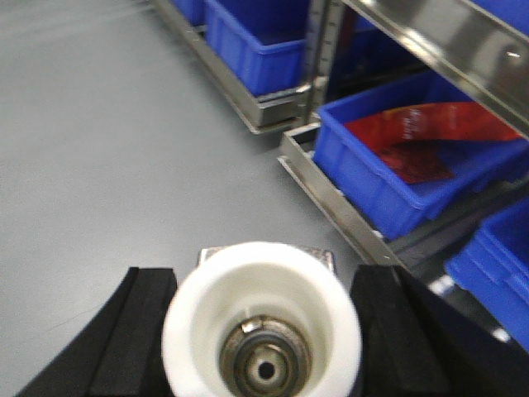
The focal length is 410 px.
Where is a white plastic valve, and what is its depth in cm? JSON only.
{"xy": [250, 280], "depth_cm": 12.5}
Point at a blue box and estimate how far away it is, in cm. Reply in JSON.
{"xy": [395, 206], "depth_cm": 96.9}
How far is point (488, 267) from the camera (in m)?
0.846
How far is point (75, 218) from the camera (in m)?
1.305
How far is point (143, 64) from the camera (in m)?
1.866
